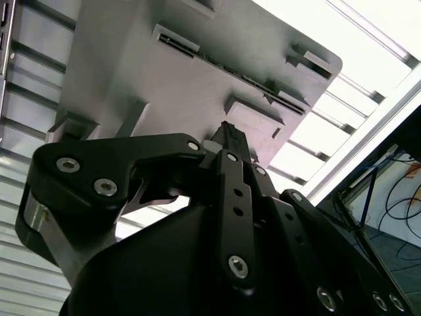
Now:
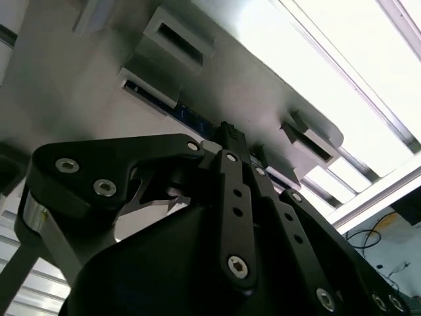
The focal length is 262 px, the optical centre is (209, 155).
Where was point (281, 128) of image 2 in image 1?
[286, 61]
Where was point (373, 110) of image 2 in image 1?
[365, 33]
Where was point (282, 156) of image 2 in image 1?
[292, 87]
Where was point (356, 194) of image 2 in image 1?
[365, 118]
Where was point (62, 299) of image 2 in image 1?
hidden
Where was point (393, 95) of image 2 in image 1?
[379, 15]
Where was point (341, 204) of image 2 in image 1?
[355, 130]
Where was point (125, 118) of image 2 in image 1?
[160, 73]
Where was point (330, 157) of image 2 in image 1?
[330, 74]
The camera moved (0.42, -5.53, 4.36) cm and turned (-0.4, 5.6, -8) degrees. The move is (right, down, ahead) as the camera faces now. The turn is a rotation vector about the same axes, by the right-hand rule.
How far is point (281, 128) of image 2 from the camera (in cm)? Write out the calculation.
Match in image 1: (286, 61)
Lens distortion: small
With the camera's turn undone = (286, 61) rotated by (0.4, -5.6, 8) degrees = (271, 71)
Shift in y = 71 - 128 = -57 px
Pixels from centre = 71 - 155 = -84 px
Depth = (focal length * move down - pixels from centre * move ahead) / shift = (262 * (-5.53) - (-84) * 4.36) / (-57) = (-1448.86 - (-366.24)) / (-57) = -1082.62 / (-57) = 19.0 cm
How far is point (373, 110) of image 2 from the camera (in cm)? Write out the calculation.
Match in image 1: (365, 33)
Lens distortion: small
With the camera's turn undone = (365, 33) rotated by (0.4, -5.6, 8) degrees = (347, 57)
Shift in y = 57 - 110 = -53 px
Pixels from centre = 57 - 155 = -98 px
Depth = (focal length * move down - pixels from centre * move ahead) / shift = (262 * (-5.53) - (-98) * 4.36) / (-53) = (-1448.86 - (-427.28)) / (-53) = -1021.58 / (-53) = 19.3 cm
